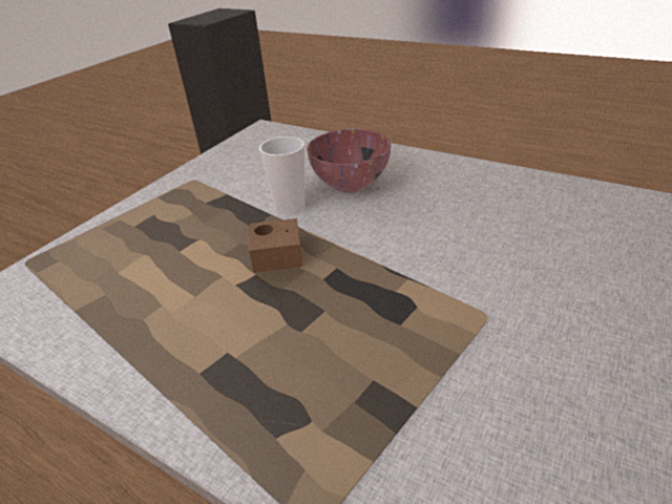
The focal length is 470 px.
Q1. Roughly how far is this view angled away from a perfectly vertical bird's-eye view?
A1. About 53 degrees

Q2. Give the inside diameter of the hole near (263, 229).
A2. About 1.1 in

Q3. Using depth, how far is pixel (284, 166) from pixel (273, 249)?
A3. About 5.7 in

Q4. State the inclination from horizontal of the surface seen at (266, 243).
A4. About 2 degrees

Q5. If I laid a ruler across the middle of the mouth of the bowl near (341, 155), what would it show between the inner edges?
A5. About 5.3 in

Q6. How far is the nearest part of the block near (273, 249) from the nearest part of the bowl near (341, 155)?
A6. About 4.5 in

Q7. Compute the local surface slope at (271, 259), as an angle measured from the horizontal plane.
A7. About 90 degrees

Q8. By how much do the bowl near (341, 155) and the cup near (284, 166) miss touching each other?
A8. About 0.8 in

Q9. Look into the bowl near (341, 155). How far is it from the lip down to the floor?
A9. About 2.9 in

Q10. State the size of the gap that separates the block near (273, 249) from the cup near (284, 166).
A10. About 2.8 in

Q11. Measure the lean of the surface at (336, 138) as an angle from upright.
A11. About 8 degrees

